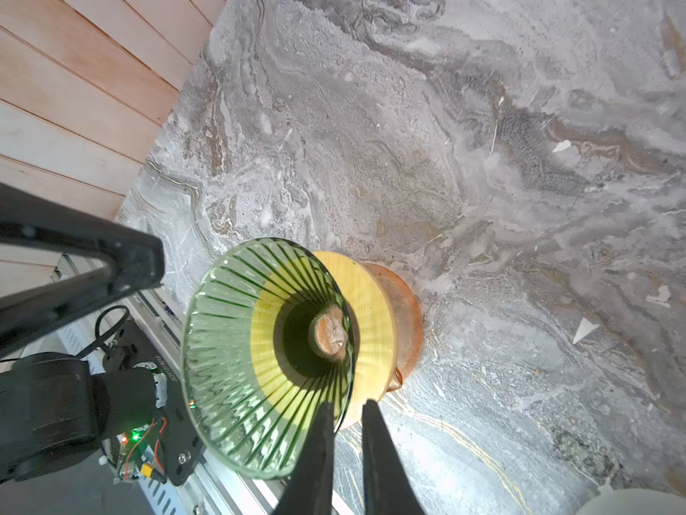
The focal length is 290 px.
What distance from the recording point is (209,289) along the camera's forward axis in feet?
0.494

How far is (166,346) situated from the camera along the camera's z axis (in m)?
0.361

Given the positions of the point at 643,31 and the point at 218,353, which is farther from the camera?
the point at 643,31

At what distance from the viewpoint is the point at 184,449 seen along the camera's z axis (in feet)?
1.031

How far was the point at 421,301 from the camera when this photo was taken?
0.822ft

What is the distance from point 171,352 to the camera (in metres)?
0.356

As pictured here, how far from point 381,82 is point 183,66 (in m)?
0.394

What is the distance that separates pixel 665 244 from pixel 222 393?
294 millimetres

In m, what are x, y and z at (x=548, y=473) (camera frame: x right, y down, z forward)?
(0.143, 0.140, 0.200)

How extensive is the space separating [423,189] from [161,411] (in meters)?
0.360

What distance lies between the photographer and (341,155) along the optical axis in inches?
11.98

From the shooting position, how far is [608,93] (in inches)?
8.56

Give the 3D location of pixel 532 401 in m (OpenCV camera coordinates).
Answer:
(0.138, 0.098, 0.209)

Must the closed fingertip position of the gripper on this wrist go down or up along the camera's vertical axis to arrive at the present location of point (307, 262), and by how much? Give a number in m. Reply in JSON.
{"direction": "up", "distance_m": 0.046}

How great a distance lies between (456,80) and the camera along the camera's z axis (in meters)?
0.266

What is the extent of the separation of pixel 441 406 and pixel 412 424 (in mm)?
28

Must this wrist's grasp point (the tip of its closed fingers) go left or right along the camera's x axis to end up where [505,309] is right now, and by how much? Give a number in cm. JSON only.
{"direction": "right", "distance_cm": 12.7}

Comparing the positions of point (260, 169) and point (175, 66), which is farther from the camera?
point (175, 66)

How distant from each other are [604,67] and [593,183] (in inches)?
3.51

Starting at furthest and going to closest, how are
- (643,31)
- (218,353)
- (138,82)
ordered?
(138,82)
(643,31)
(218,353)

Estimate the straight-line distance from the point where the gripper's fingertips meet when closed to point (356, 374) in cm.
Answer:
6.7

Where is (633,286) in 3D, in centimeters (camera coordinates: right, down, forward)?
(20.0, 1.8, 19.6)

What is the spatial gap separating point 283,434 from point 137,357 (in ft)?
1.073

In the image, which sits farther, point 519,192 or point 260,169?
point 260,169

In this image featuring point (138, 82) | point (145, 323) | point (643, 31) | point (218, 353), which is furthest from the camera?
point (138, 82)

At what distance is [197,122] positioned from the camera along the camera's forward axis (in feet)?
1.335

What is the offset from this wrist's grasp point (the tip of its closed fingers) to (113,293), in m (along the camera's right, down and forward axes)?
(-0.077, -0.038, 0.002)
